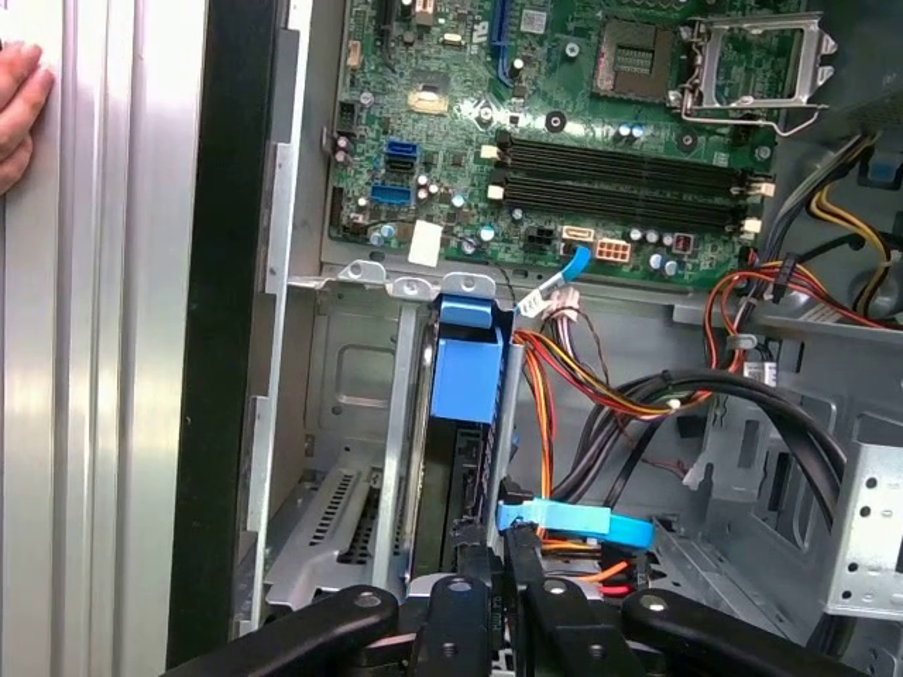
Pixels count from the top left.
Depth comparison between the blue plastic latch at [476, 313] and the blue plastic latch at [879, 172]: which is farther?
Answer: blue plastic latch at [879, 172]
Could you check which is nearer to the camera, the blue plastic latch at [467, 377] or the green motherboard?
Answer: blue plastic latch
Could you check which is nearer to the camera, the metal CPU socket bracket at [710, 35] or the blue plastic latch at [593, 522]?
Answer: blue plastic latch
